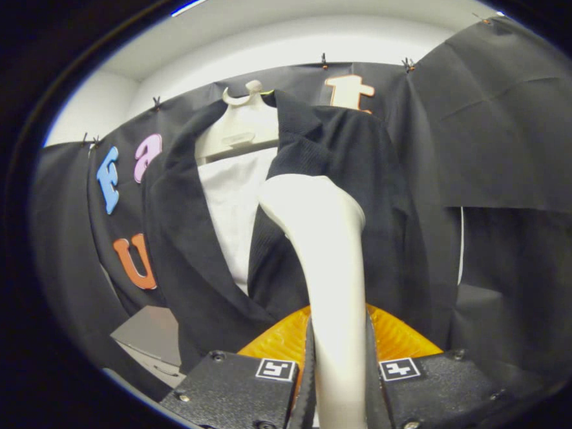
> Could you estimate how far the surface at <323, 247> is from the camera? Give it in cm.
12.1cm
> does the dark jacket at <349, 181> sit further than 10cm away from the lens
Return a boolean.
true
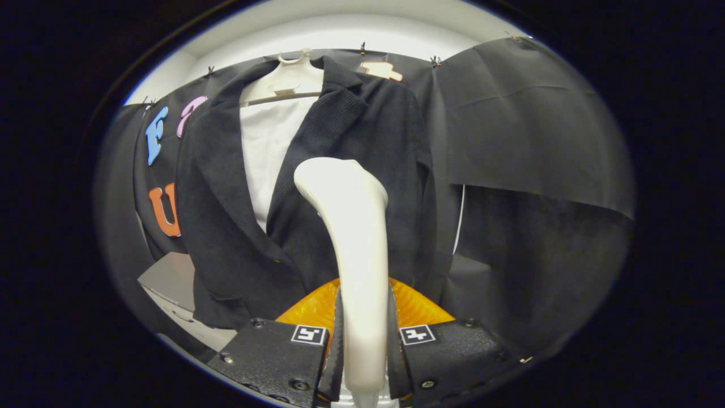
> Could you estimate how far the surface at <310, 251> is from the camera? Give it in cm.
20.5cm
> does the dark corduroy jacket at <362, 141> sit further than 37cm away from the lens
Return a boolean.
false
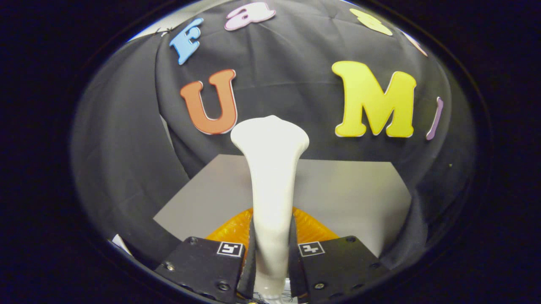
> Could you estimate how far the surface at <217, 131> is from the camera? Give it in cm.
51.9cm
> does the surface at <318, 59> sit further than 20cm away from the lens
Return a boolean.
true
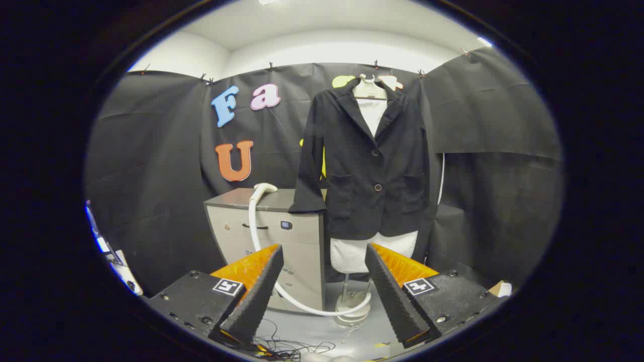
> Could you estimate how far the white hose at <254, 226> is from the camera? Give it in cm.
48.5cm
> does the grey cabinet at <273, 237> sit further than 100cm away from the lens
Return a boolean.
false
